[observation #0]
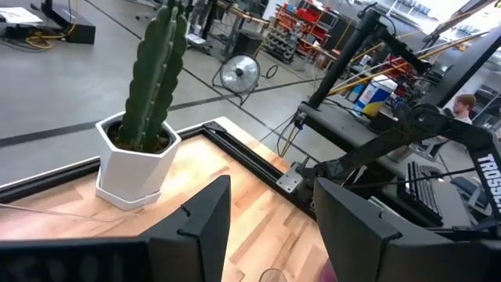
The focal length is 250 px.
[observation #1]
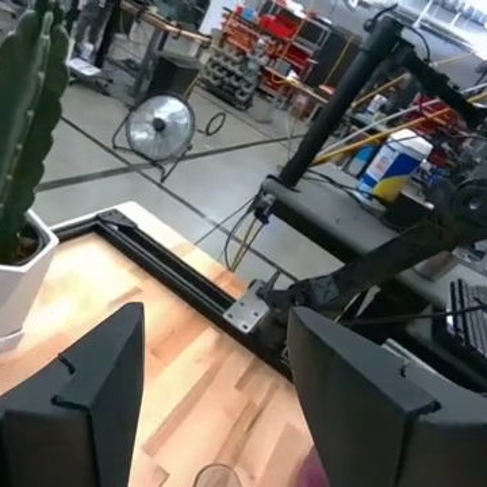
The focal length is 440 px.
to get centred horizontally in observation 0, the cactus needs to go right.
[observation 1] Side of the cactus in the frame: left.
